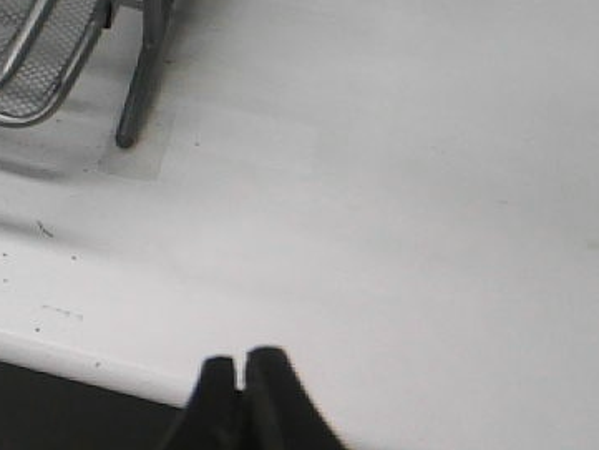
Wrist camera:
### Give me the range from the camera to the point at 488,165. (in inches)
Approximately 17.1in

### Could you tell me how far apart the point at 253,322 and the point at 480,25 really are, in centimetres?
Approximately 22.1cm

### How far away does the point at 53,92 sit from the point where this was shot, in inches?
Approximately 13.9in

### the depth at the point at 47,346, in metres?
Approximately 0.364m

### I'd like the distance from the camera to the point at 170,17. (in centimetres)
Approximately 43.2cm

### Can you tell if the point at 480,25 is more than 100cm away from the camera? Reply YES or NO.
NO

